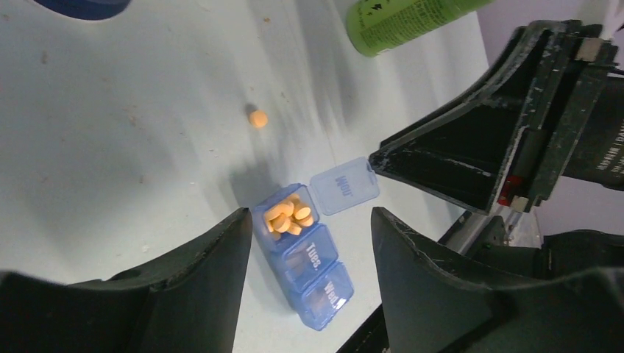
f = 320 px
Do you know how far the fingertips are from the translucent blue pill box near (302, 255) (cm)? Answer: 4.9
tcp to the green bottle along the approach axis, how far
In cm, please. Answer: 17.2
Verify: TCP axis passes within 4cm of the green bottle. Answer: no
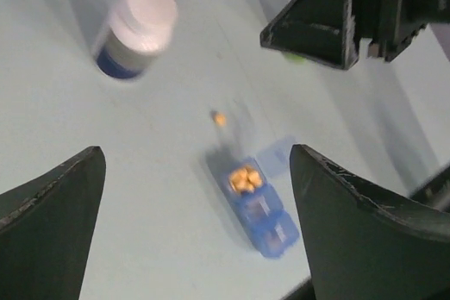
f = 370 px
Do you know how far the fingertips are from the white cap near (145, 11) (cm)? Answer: 14.8
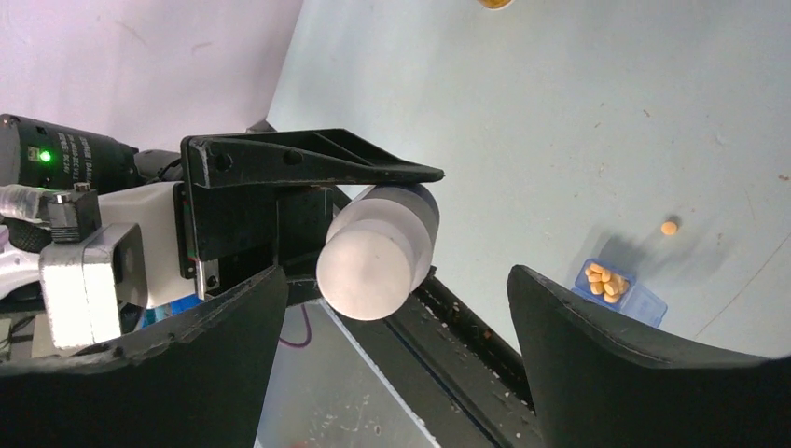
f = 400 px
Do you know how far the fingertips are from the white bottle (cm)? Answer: 1.4
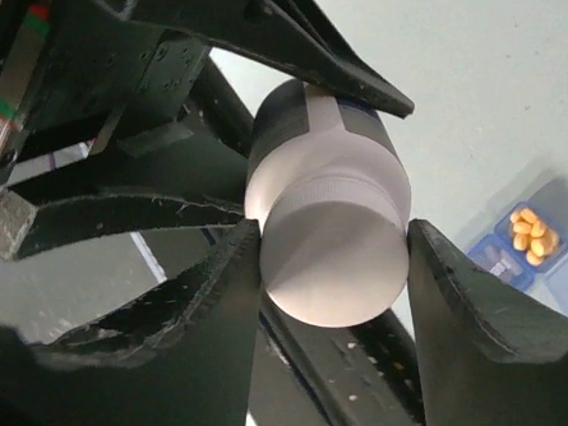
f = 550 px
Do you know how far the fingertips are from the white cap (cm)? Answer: 1.4
